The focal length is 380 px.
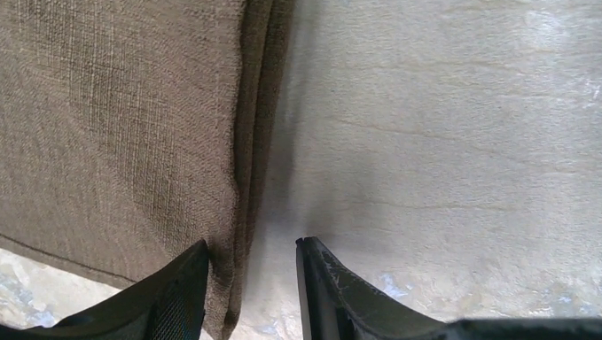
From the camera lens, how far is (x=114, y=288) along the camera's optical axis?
0.20 m

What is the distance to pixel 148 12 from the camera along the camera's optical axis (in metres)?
0.12

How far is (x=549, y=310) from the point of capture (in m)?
0.14

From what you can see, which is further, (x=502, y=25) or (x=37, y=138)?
(x=37, y=138)

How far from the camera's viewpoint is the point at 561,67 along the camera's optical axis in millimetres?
111

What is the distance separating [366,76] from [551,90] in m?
0.05

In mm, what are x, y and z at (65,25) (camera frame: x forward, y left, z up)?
(127, 81, 50)

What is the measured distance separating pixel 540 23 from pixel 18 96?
19.1 centimetres

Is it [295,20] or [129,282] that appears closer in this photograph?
[295,20]

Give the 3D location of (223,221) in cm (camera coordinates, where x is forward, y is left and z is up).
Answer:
(14.4, 3.0, -2.0)

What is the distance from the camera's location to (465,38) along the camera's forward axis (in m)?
0.11

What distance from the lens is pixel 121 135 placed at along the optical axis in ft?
0.47

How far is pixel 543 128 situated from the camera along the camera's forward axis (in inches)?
4.68

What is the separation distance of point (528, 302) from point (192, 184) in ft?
0.44

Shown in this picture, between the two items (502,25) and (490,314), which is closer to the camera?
(502,25)

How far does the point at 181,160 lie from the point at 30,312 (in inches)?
6.84

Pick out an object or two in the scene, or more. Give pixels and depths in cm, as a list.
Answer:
- folded napkin (74, 102): 13.6 cm

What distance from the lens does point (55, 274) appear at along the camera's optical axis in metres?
0.20
